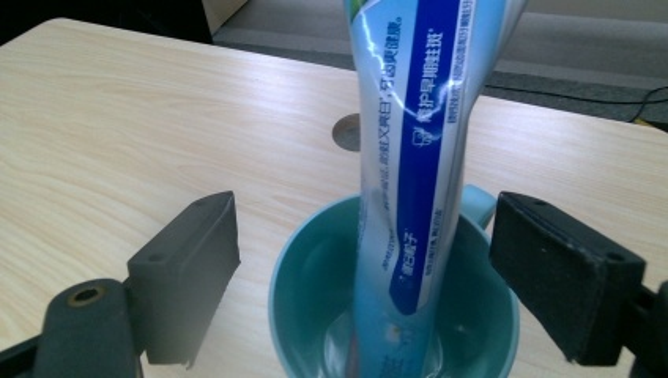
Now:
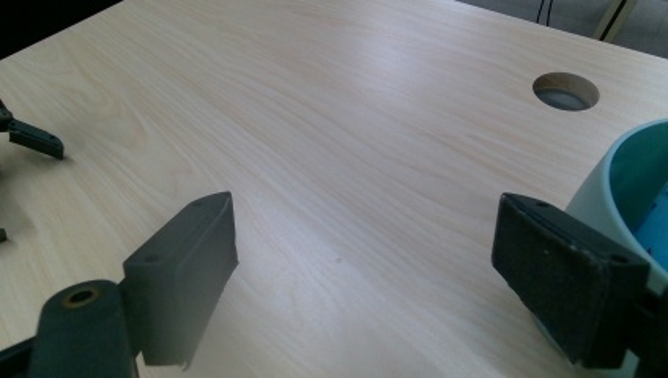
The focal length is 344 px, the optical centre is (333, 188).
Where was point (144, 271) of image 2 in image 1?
on the gripper
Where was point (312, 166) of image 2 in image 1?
[116, 267]
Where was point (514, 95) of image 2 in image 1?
[315, 144]
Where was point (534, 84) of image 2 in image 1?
[335, 129]
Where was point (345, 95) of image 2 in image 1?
[155, 177]
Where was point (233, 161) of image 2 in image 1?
[26, 283]
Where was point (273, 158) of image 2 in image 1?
[73, 268]
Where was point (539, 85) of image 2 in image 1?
[342, 128]
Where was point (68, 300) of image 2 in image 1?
on the gripper
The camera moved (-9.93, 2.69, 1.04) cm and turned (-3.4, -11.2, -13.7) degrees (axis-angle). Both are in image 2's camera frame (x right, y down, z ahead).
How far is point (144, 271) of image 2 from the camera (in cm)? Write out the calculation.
In image 1: it moves with the camera, so can't triangulate
Estimated depth ≈ 6.3 cm
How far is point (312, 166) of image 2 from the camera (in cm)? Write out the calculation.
In image 1: (116, 267)
Lens distortion: small
Corrected for the turn = (116, 267) rotated by (3.4, 11.2, 13.7) degrees = (193, 199)
Disparity in x = 193 − 312 = -119 px
Pixels from centre = 193 − 333 = -140 px
Depth = (focal length × move right − pixels from centre × move ahead) / disparity = (344 × (-9.93) − (-140) × 1.04) / (-119) = (-3415.92 − (-145.6)) / (-119) = -3270.32 / (-119) = 27.5 cm
